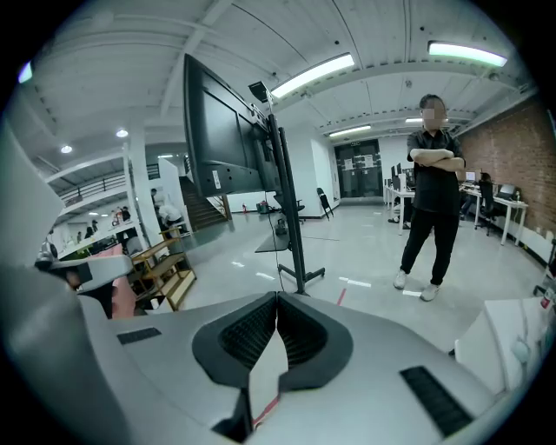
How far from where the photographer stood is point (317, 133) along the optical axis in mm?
3501

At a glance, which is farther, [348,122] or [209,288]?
[348,122]

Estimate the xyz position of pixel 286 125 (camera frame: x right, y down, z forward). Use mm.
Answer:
(238, -2877, 3112)

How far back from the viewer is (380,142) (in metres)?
3.693

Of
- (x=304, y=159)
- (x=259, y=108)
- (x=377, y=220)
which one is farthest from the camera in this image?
(x=304, y=159)

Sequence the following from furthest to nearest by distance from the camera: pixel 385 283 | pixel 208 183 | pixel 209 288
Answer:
pixel 209 288
pixel 385 283
pixel 208 183

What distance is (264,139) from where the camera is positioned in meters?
0.725

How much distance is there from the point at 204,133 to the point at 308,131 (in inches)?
147.71

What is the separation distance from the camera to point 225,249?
8.704 ft

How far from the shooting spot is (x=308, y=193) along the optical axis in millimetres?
3667

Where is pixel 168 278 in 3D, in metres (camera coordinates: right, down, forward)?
(-1.488, 0.679, 1.414)

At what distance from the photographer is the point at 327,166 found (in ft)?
13.253

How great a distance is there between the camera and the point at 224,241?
257.2 centimetres

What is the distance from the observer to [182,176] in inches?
228.19

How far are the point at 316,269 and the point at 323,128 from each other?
420.7 cm

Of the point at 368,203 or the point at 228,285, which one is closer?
the point at 228,285

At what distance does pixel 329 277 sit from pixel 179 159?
8.256 m

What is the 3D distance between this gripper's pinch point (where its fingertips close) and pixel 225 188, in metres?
0.401

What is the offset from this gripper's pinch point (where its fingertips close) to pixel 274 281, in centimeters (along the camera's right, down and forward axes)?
(-3.5, 55.5, 135.0)

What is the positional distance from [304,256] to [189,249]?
200.9 centimetres

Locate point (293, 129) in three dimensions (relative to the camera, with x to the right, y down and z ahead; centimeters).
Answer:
(44.4, -285.3, 322.2)

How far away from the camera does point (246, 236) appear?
3.076 metres

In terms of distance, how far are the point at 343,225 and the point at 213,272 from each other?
9.294 feet

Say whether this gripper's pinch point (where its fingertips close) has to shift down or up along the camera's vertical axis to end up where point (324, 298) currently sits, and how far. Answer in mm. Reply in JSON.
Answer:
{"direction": "down", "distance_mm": 584}

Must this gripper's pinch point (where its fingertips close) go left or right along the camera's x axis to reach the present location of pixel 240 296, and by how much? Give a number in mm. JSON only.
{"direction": "left", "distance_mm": 390}

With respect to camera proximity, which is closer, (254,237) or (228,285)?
(228,285)

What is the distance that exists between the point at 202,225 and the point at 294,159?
11.713 ft
